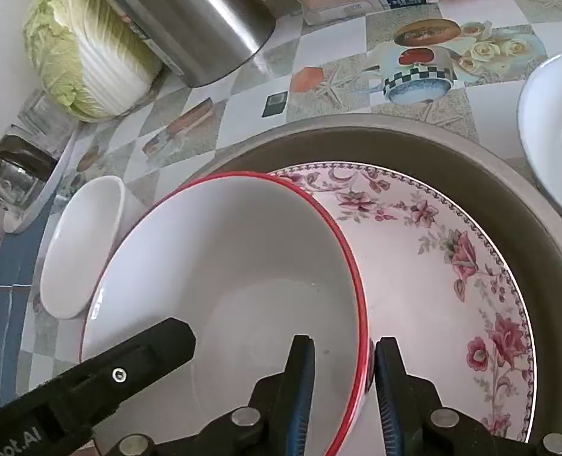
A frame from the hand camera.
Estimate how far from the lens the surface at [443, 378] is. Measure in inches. Maybe 4.7 inches.
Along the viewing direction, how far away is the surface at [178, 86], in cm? About 41.1 centimeters.
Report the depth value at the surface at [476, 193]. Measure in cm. 12.2 centimeters, roughly.
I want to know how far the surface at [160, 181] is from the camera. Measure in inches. 13.0 inches from the camera.
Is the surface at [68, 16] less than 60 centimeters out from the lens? Yep
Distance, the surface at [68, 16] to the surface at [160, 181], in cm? approx 22.2 centimeters
